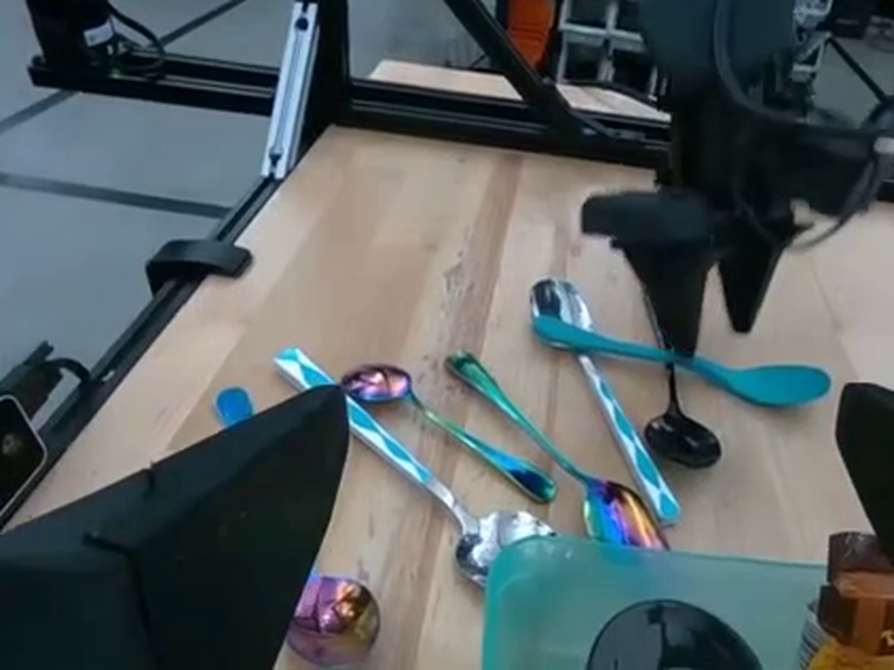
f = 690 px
To line up with the teal-and-white handle @ column 645, row 472, the gripper must shift right.
The horizontal and vertical correction to target the spoon @ column 618, row 518 is 3.1 cm right and 14.8 cm down.
Counting only the direction the gripper points, the teal utensil @ column 778, row 385 is ahead of the jaw tips by 26.5 cm.
The gripper's remaining advance to be level with the spoon @ column 618, row 518 is 15.7 cm.
Seen from the wrist camera, the teal-and-white handle @ column 645, row 472 sits off the gripper axis vertically, at 14.6 cm down.
Looking down the gripper's axis, the fingertips are behind the teal-and-white handle @ column 645, row 472 by 19.0 cm.
With respect to the fingers, the teal utensil @ column 778, row 385 is located on the right.
